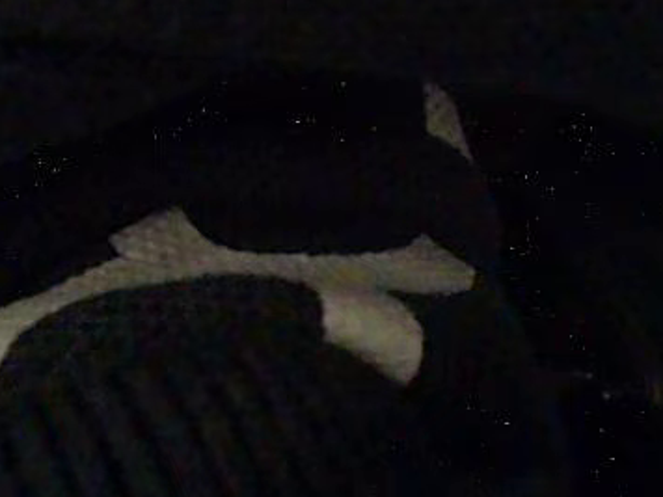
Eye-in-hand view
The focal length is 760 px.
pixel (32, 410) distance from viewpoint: 65 millimetres
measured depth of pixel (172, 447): 65 millimetres
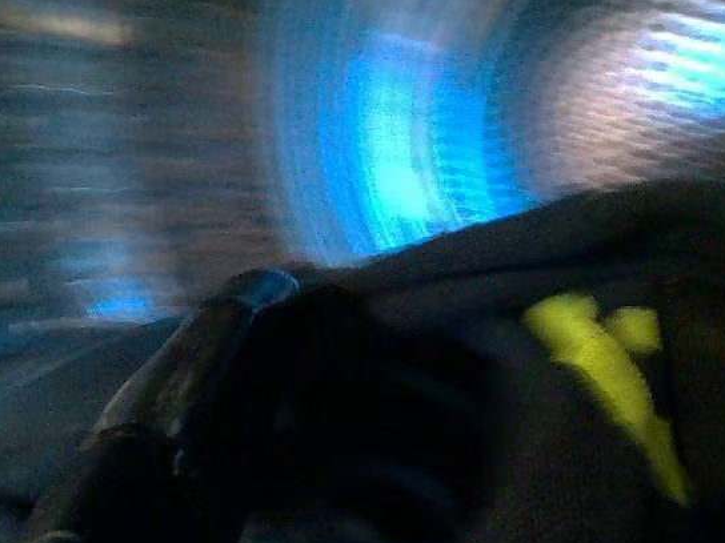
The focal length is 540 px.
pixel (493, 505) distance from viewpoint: 78 millimetres
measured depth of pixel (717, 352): 76 millimetres
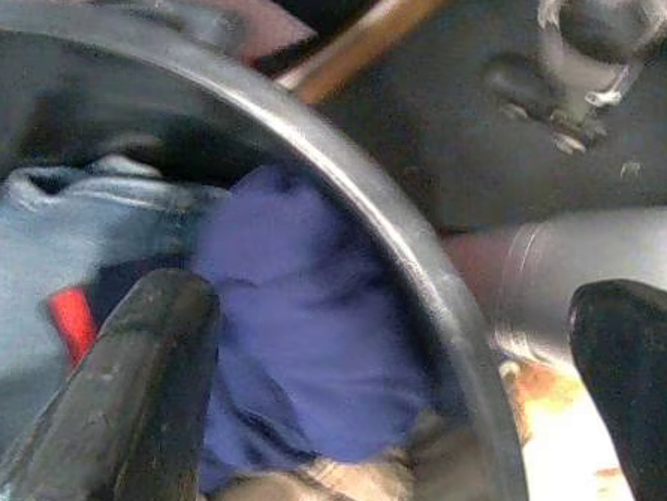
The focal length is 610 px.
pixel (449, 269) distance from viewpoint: 155 millimetres
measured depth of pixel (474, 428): 163 millimetres
